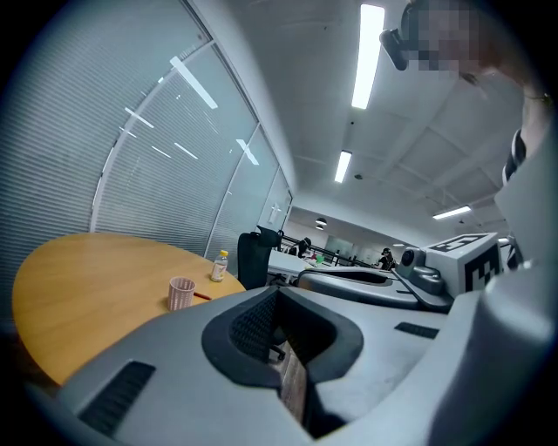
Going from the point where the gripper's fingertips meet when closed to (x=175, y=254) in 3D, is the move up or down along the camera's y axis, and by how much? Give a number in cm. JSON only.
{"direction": "down", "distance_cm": 14.8}

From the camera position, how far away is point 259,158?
180.3 cm

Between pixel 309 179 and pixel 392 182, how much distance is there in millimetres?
2519

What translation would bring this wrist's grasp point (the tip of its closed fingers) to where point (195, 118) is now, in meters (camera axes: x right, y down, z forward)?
(-0.658, -0.887, 0.673)

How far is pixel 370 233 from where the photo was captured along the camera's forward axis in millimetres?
4030

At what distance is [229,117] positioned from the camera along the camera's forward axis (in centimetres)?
106.4

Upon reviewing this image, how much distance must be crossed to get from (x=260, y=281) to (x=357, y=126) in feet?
10.201

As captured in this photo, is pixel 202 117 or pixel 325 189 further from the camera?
pixel 325 189

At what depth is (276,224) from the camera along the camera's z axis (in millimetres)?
3463

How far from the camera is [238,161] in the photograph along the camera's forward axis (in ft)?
4.729

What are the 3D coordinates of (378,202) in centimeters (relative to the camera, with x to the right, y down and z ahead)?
(324.6, -67.8, 360.8)

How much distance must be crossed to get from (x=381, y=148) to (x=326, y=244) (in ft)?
13.089

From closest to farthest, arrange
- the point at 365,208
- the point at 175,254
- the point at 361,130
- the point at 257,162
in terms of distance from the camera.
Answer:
the point at 175,254
the point at 257,162
the point at 361,130
the point at 365,208

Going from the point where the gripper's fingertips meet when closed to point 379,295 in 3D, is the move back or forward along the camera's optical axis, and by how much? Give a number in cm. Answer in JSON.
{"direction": "back", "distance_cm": 2.9}

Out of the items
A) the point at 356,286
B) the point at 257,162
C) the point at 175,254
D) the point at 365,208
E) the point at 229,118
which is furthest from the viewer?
the point at 365,208

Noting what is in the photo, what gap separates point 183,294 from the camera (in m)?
0.329

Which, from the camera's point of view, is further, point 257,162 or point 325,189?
point 325,189

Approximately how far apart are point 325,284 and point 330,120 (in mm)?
3051

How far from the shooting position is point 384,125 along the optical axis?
5.593 feet

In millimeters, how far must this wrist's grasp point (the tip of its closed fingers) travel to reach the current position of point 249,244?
939

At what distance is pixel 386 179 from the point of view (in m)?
2.964

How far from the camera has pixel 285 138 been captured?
2.268 m

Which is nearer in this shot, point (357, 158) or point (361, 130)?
point (361, 130)

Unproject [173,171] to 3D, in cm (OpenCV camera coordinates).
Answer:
(-78.8, -40.0, 81.4)

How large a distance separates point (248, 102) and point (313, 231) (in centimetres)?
492.8

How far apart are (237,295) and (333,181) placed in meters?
4.467

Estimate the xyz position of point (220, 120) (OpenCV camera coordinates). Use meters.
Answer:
(-0.536, -0.963, 0.990)
